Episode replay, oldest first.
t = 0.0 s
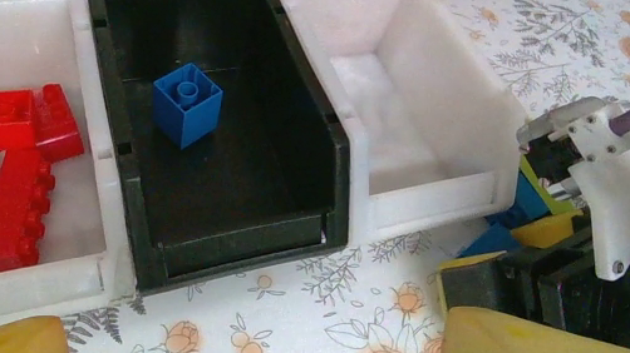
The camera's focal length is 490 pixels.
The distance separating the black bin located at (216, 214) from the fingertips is 22 centimetres.
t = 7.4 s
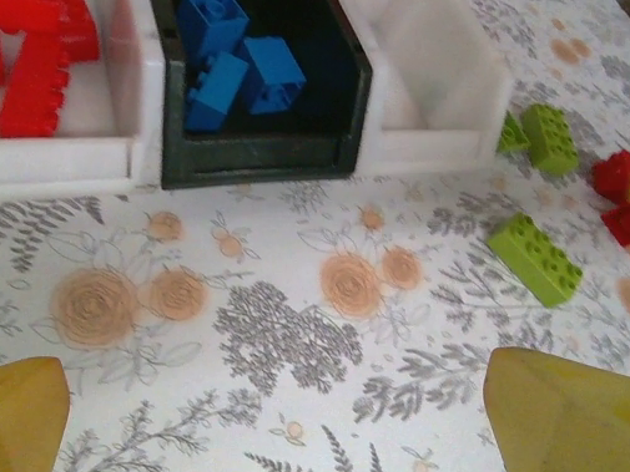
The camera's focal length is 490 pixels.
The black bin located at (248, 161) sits 19 centimetres from the gripper's fingertips.
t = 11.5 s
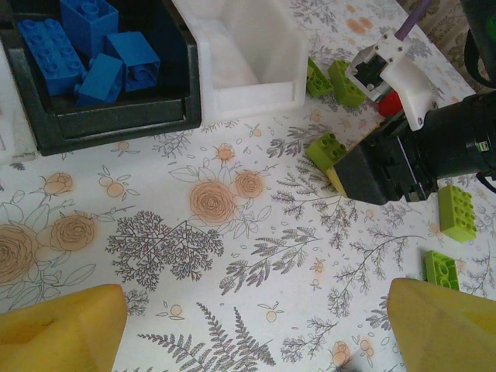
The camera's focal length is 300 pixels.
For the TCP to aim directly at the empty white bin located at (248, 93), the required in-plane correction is 0 centimetres to the left and 3 centimetres up.
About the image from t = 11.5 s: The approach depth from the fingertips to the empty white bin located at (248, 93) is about 22 centimetres.
